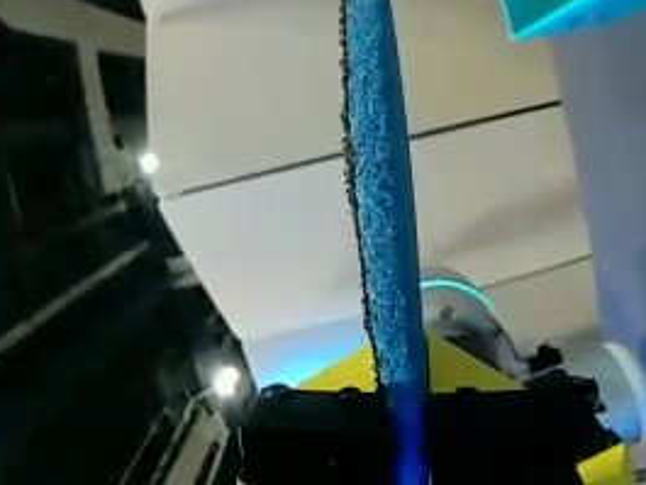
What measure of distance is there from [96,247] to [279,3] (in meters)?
4.43

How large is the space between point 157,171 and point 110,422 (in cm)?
466.3

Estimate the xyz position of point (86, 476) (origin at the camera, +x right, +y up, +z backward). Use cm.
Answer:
(-261.4, -260.1, -474.6)

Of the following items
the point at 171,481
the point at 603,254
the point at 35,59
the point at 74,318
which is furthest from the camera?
the point at 171,481

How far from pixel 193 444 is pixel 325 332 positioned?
5.37 meters

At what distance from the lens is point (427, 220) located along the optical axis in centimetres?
183.2

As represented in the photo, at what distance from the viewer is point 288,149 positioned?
1682 millimetres

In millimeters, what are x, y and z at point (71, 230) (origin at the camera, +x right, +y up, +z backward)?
(-2676, 23, -5012)

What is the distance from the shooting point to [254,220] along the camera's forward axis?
1.80 m

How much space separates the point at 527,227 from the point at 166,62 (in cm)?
152.2

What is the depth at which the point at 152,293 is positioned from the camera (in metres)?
6.27

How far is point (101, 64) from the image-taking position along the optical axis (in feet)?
17.44

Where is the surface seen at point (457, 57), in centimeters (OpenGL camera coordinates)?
(45.1, 62.8, -162.3)

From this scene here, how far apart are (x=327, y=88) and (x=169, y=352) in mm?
5615

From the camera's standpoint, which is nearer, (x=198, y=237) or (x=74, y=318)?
(x=198, y=237)

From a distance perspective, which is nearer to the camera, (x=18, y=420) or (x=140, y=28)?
(x=18, y=420)

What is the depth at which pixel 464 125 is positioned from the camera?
160.3 centimetres

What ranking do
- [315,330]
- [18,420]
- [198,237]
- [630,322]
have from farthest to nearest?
[18,420] → [315,330] → [198,237] → [630,322]

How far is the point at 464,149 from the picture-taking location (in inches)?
64.48

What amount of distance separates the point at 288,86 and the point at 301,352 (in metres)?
1.13

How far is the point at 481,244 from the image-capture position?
1.92 m

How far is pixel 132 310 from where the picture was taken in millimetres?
5892

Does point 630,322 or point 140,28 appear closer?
point 630,322
